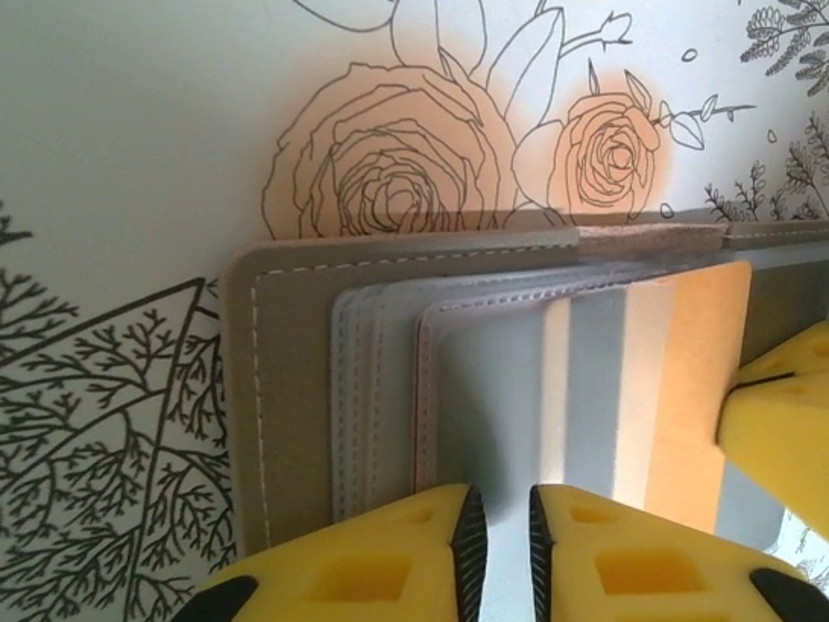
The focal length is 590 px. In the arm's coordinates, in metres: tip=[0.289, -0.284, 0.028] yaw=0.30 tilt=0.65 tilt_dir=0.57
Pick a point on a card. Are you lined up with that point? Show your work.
Card: pixel (699, 369)
Going straight down, the gripper lands at: (487, 497)
Offset right in the picture ≈ 0.051 m
Offset up in the picture ≈ 0.010 m
Picture right, in the arm's axes = (cos(yaw), sin(yaw)) = (cos(0.30), sin(0.30)) = (0.955, 0.296)
Picture up, in the arm's axes = (-sin(yaw), cos(yaw)) = (-0.296, 0.955)
Move = offset right × picture right + offset up × picture up = 0.051 × (0.955, 0.296) + 0.010 × (-0.296, 0.955) = (0.046, 0.025) m
Target = tip + move = (0.289, -0.284) + (0.046, 0.025) = (0.335, -0.259) m
Length of the move = √(0.046² + 0.025²) = 0.052 m
Lined up (within 0.02 m)? 0.052 ≥ 0.02, so no
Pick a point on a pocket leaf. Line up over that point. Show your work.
Pocket leaf: pixel (389, 399)
Going straight down, the gripper lands at: (487, 497)
Offset right in the picture ≈ -0.015 m
Offset up in the picture ≈ 0.021 m
Picture right, in the arm's axes = (cos(yaw), sin(yaw)) = (cos(0.30), sin(0.30)) = (0.955, 0.296)
Picture up, in the arm's axes = (-sin(yaw), cos(yaw)) = (-0.296, 0.955)
Move = offset right × picture right + offset up × picture up = -0.015 × (0.955, 0.296) + 0.021 × (-0.296, 0.955) = (-0.021, 0.016) m
Target = tip + move = (0.289, -0.284) + (-0.021, 0.016) = (0.268, -0.268) m
Length of the move = √((-0.021)² + 0.016²) = 0.026 m
Lined up before moving (within 0.02 m)? 0.026 ≥ 0.02, so no
